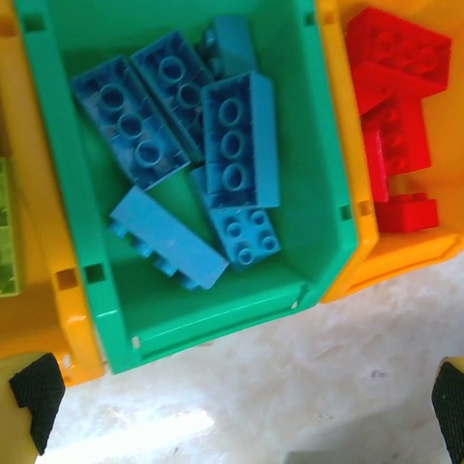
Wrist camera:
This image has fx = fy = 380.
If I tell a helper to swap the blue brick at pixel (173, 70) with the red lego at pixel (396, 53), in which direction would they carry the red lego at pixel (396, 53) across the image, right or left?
left

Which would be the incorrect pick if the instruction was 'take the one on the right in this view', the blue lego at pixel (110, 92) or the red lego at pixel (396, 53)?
the blue lego

